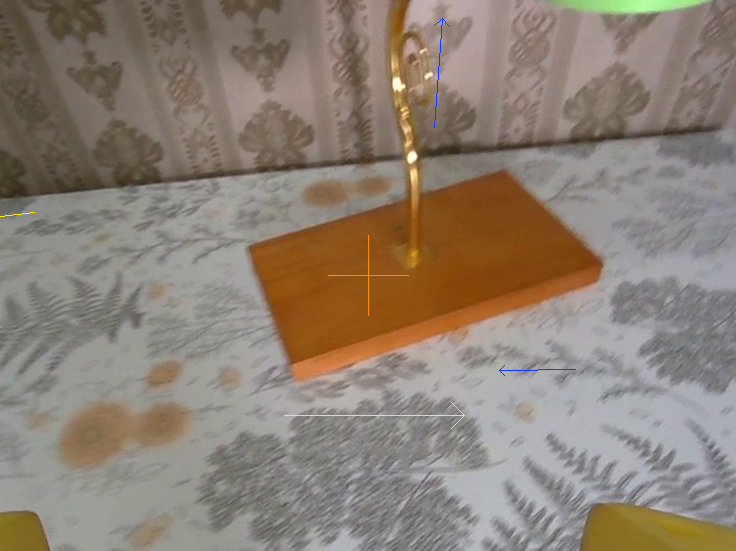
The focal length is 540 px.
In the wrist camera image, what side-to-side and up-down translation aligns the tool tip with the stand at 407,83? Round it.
6 cm to the right, then 7 cm up
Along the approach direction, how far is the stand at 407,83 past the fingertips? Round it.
26 cm
